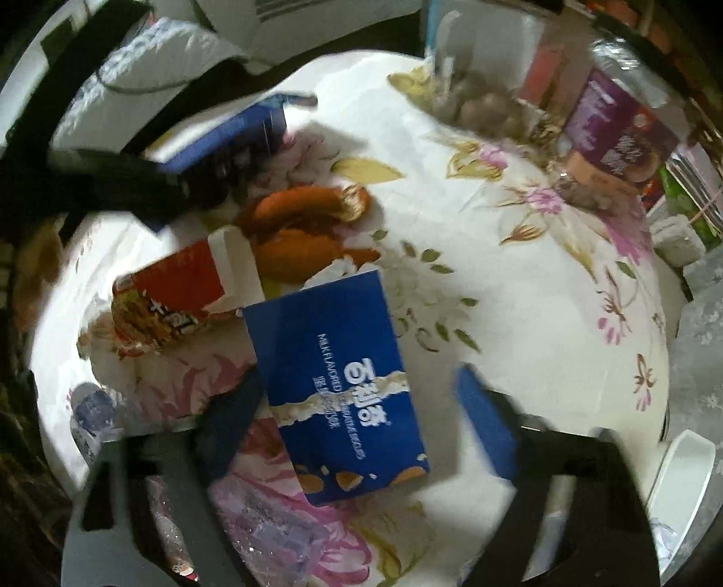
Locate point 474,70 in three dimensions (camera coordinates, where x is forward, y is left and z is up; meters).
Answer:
(0.150, -0.087, 0.174)

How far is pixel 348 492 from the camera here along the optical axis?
0.312 feet

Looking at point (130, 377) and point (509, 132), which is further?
point (509, 132)

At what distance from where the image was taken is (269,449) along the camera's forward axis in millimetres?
124

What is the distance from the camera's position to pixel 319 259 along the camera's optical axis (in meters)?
0.140

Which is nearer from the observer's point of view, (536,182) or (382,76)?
(536,182)

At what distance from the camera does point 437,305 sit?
0.149 m

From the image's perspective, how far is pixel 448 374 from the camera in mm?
135

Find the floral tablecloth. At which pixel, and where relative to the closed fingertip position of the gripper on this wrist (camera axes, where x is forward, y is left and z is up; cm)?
[520,280], offset (2.0, -9.4, 4.5)

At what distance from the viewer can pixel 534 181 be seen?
177mm

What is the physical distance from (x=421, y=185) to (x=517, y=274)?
86 millimetres

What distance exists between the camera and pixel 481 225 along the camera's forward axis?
16.2 cm

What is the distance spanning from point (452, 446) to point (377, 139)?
0.697 ft

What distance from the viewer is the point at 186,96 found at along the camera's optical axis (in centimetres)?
23.8

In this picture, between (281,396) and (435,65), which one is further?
(435,65)

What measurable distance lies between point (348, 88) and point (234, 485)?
0.339 metres

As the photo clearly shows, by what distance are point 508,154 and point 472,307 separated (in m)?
0.144

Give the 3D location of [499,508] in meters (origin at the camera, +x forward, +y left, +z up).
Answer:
(0.105, -0.075, -0.117)
